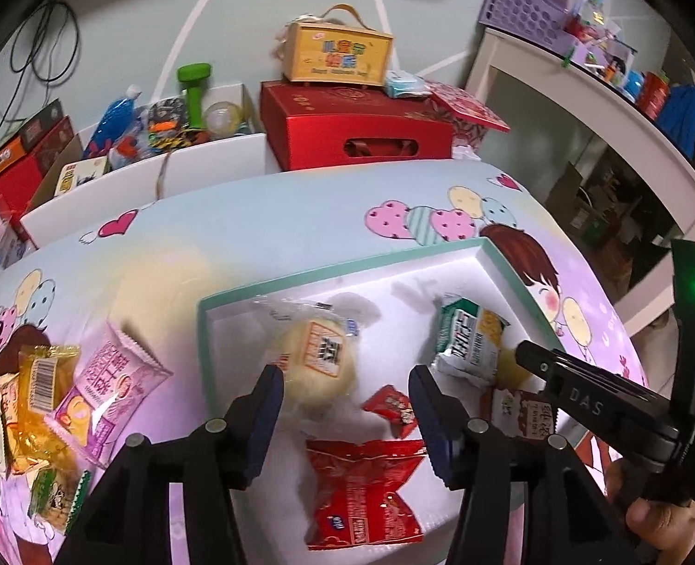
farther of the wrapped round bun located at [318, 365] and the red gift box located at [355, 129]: The red gift box
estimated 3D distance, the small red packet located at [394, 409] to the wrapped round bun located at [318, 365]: 6.6 cm
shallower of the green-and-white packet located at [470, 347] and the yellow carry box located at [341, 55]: The green-and-white packet
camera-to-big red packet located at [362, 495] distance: 11.7 cm
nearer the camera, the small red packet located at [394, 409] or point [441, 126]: The small red packet located at [394, 409]
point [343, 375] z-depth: 16.3 cm
